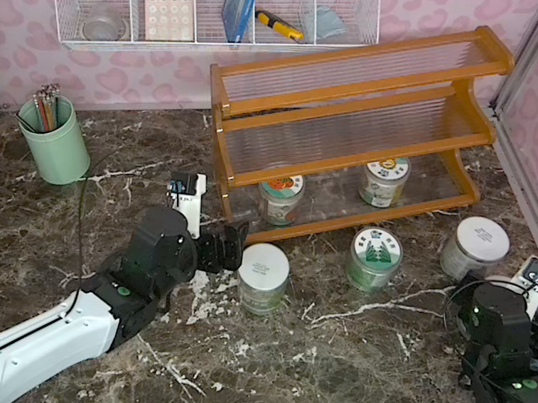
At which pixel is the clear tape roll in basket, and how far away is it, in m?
(96, 28), 0.983 m
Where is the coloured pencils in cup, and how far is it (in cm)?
(46, 101), 100.3 cm
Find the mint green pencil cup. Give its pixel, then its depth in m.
(60, 155), 1.035 m
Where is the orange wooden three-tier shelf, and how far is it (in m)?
(338, 138), 1.137 m
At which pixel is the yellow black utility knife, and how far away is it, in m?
(286, 29), 0.965 m
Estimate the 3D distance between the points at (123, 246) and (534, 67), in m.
0.95
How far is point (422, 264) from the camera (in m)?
0.98
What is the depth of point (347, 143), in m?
1.12
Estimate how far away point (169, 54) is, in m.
1.17
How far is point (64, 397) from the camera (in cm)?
83.1
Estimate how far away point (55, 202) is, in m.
1.07
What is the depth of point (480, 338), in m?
0.67
